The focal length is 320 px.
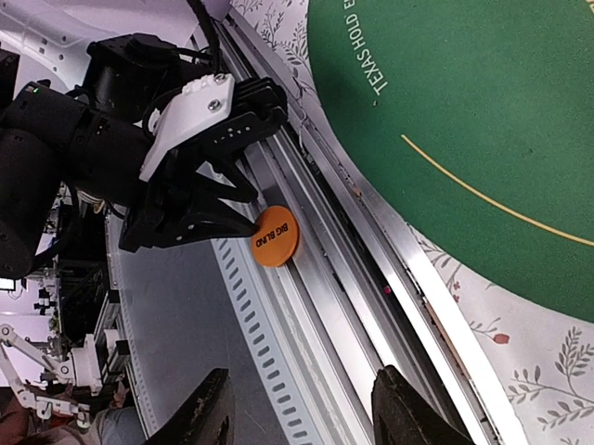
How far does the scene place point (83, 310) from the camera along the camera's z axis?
2741 mm

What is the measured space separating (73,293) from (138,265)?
10.194 feet

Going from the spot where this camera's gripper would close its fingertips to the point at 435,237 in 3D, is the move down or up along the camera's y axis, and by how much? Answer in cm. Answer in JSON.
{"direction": "up", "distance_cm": 4.3}

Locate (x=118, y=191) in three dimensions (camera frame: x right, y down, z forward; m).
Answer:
(-0.114, -0.018, 0.178)

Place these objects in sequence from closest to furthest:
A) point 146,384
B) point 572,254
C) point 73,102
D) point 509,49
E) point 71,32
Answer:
point 572,254 → point 509,49 → point 73,102 → point 71,32 → point 146,384

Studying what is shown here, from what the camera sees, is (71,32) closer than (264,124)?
No

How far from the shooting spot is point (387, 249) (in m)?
0.196

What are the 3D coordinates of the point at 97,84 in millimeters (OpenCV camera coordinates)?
(-184, -125, 232)

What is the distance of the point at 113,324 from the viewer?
0.614 metres

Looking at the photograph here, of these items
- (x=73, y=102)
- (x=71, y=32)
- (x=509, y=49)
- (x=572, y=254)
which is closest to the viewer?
(x=572, y=254)

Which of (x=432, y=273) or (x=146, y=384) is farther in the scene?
(x=146, y=384)

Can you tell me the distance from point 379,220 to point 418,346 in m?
0.084

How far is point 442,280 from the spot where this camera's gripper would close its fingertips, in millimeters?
108

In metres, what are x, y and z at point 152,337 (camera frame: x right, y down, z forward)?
(-0.221, 0.178, 0.423)

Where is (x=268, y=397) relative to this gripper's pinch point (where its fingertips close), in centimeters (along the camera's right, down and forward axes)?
(-2.7, 9.7, 14.5)

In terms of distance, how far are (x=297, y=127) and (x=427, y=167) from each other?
0.429 ft

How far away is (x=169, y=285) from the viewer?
38.8 centimetres

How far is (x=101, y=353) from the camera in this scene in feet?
2.077

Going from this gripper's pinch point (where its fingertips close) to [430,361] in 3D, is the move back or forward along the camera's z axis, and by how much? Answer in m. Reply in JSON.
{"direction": "forward", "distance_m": 0.065}

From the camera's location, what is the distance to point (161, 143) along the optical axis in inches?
6.34

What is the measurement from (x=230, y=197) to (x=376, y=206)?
0.122 m

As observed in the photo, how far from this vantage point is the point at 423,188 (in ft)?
0.557

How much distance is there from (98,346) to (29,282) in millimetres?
2681

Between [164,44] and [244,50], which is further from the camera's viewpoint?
[244,50]

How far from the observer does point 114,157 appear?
0.552 feet

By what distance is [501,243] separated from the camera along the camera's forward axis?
0.137 metres

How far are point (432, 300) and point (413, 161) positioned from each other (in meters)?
0.082
